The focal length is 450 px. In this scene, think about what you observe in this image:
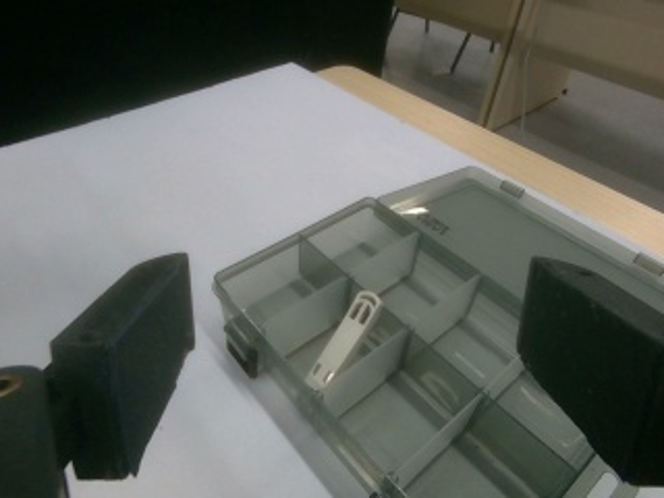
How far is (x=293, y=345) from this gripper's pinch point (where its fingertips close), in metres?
0.164

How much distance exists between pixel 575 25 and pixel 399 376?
1588mm

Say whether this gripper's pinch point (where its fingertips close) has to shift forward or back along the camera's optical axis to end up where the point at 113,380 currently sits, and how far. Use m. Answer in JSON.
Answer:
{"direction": "back", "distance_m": 0.059}

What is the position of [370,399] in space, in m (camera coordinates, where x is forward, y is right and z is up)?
(0.252, 0.021, -0.084)

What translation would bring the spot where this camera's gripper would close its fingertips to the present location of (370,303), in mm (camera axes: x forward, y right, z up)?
(135, 16, -24)

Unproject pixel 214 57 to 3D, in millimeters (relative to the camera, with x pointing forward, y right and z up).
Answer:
(837, -220, 361)

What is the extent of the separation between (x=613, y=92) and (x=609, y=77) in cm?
84.9

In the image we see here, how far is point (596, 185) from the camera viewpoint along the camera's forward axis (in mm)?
459

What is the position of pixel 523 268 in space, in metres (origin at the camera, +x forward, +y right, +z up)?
(0.334, 0.140, -0.014)

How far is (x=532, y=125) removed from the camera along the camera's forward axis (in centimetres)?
188.4

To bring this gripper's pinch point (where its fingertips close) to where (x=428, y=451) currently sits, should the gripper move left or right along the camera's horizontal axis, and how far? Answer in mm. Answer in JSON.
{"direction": "right", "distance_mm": 39}

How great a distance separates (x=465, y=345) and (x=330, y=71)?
0.472 metres

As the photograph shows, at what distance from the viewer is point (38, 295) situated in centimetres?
29.5

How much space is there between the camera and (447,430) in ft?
0.676

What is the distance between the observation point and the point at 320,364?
0.244 metres

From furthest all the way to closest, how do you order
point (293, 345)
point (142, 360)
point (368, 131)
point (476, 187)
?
point (368, 131) > point (476, 187) > point (293, 345) > point (142, 360)

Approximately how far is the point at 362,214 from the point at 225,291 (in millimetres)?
121

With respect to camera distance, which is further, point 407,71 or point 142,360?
point 407,71

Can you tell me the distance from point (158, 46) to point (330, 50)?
1.469 feet

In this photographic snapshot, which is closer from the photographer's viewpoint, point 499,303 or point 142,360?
point 142,360

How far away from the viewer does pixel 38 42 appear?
61.7 cm

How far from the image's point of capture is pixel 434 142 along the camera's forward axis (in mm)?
462

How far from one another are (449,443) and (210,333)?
0.151 metres

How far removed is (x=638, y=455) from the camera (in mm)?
63

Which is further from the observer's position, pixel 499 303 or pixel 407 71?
pixel 407 71

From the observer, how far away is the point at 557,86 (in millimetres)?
1986

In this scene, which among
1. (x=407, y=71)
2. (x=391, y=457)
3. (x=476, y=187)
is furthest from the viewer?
(x=407, y=71)
